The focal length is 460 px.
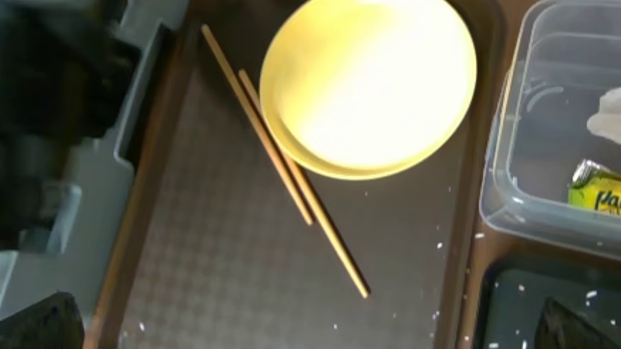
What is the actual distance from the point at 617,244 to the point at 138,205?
39.9 centimetres

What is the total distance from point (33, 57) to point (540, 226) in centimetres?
32.8

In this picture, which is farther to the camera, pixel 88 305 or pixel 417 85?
pixel 88 305

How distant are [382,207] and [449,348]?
11.5 centimetres

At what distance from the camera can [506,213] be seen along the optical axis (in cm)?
33.7

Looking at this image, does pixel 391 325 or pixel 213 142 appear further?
pixel 213 142

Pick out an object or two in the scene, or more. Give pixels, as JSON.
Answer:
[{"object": "clear tub", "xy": [536, 82]}]

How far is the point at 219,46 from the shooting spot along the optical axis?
0.466 meters

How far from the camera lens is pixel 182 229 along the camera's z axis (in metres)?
0.428

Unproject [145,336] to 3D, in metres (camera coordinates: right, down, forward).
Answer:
(-0.148, 0.146, 0.412)

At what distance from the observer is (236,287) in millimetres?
399

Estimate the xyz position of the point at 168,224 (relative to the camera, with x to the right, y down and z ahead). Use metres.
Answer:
(-0.134, 0.047, 0.433)

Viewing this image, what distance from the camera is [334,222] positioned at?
1.273 ft

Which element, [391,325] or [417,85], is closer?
[391,325]

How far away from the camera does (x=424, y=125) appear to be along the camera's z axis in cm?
38.6

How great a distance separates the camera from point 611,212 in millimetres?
320

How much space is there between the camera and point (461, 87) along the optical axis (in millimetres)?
378

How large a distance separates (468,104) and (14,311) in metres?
0.395
